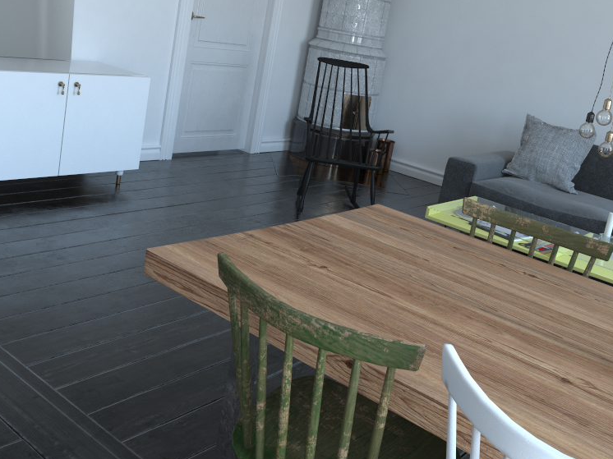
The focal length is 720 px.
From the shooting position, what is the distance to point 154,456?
7.10 ft

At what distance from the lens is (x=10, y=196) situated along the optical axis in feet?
13.5

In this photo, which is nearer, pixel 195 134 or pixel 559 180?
pixel 559 180

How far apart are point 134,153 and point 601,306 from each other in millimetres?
3405

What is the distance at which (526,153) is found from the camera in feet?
17.2

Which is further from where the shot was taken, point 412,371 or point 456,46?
point 456,46

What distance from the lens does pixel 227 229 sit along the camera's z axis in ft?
13.9

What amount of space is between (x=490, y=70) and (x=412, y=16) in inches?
36.0

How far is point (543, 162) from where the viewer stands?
16.9ft

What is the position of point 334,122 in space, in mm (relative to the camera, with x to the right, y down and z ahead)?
(250, -942, 6327)

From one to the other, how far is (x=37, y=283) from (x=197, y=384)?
3.21 feet

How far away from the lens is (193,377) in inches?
103

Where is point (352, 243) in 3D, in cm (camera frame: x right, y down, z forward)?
(13, 4, 203)

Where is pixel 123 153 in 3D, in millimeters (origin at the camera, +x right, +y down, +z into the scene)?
(-1170, -483, 4583)

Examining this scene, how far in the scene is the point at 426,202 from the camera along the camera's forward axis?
5.77 meters

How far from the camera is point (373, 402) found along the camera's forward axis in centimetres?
178

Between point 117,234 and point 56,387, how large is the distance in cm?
153

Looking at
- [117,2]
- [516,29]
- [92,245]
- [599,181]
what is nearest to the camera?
[92,245]

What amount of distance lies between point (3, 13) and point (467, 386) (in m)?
4.00

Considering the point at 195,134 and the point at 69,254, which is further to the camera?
the point at 195,134

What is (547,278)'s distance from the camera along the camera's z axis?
203 cm

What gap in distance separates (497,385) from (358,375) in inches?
11.1

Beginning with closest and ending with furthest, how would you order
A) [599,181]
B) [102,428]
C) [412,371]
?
1. [412,371]
2. [102,428]
3. [599,181]
